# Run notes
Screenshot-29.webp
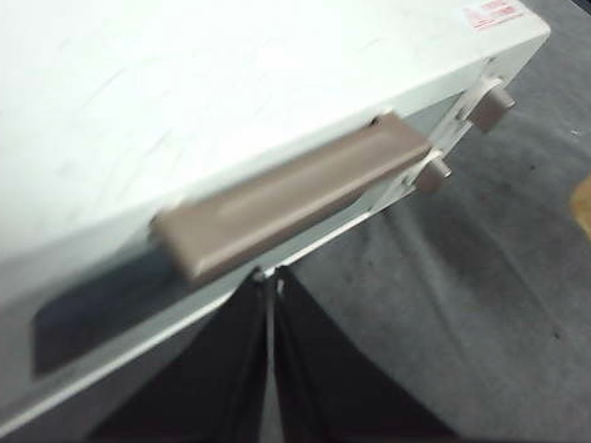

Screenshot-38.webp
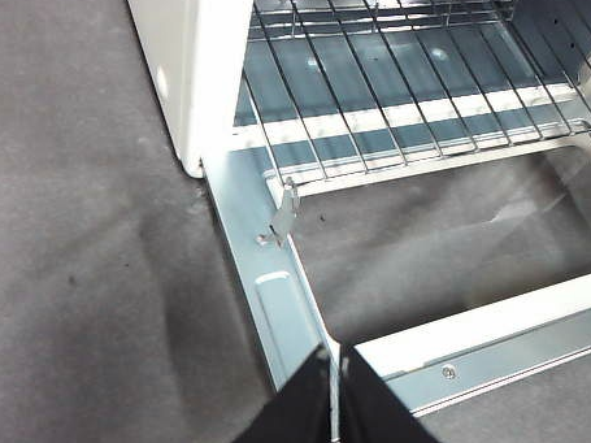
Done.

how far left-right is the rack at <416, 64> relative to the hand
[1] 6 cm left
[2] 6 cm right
[2]
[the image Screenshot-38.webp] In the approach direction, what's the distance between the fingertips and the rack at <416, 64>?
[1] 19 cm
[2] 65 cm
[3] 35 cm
[3]
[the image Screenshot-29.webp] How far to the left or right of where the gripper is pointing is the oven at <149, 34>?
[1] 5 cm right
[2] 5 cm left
[2]
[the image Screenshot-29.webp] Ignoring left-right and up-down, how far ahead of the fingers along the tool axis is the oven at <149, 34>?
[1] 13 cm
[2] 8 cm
[1]
